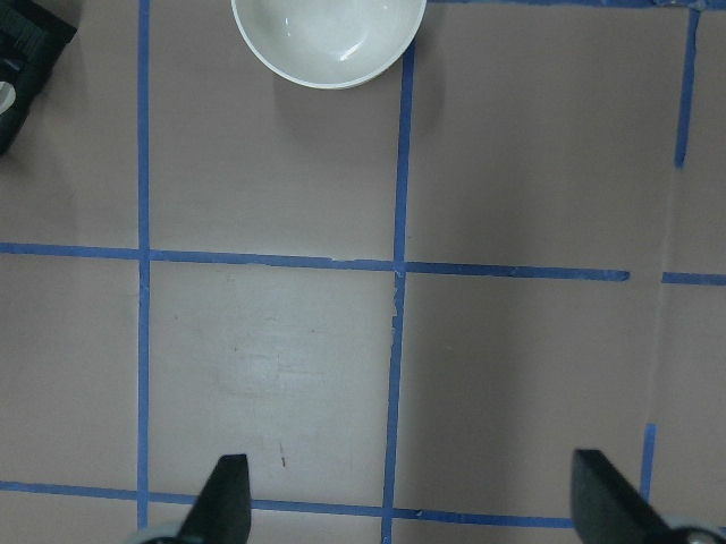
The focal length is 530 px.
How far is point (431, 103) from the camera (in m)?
0.466
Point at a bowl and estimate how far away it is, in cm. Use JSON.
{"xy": [323, 44], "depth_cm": 46.4}
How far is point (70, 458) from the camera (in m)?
0.524
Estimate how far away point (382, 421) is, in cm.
50.6
